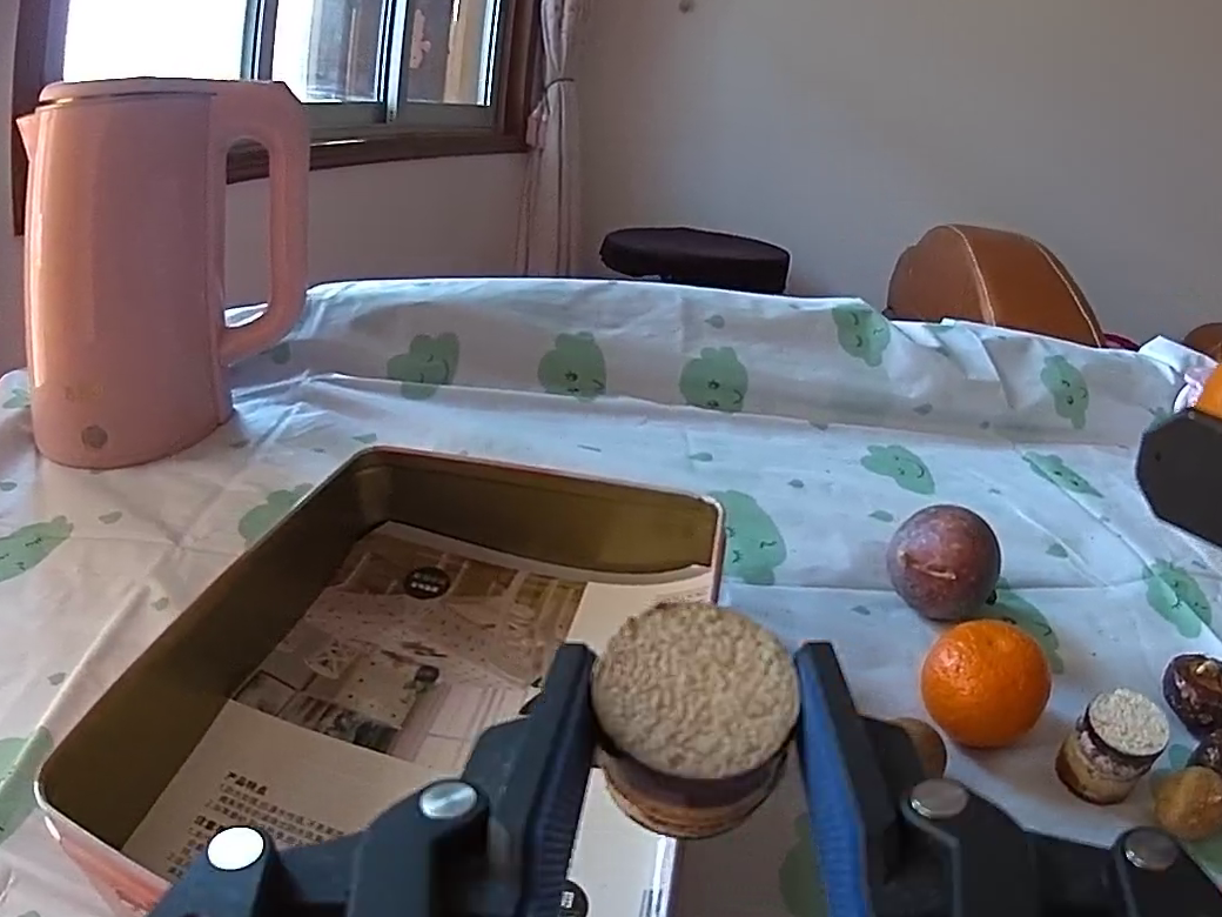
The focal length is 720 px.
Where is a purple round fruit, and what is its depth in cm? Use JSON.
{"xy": [946, 556], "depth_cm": 26.9}
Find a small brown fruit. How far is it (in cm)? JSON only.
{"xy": [1187, 800], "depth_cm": 17.6}
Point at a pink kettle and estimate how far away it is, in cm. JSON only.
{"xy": [123, 242], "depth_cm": 27.4}
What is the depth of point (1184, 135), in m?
1.98
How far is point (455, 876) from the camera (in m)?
0.07
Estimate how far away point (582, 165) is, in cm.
246.7
